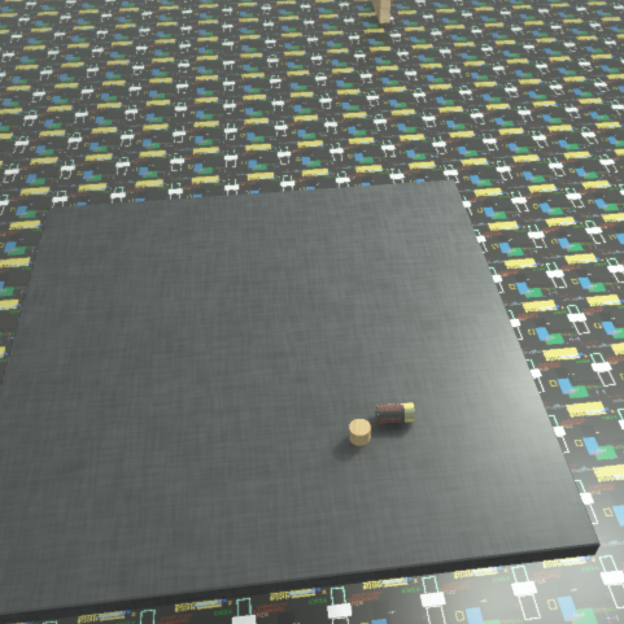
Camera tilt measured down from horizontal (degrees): 43
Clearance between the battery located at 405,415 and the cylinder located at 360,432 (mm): 16
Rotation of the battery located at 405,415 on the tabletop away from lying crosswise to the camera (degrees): 1
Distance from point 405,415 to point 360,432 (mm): 69
